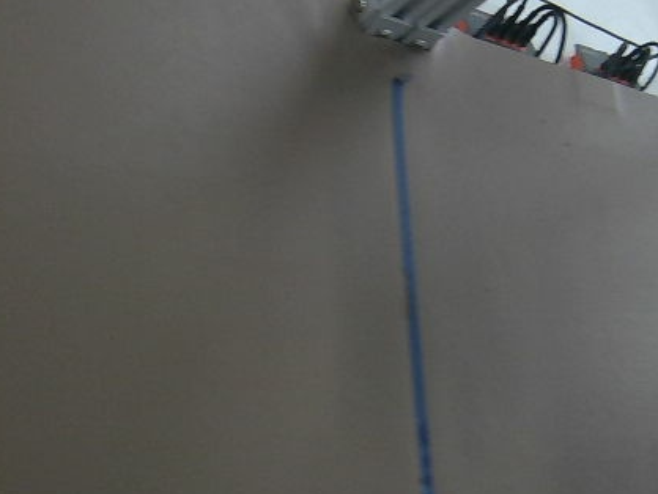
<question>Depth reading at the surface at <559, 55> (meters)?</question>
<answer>0.816 m from the camera.</answer>
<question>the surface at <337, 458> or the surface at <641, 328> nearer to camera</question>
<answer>Going with the surface at <337, 458>.</answer>
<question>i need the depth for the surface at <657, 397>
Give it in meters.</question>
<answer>0.613 m, roughly.</answer>
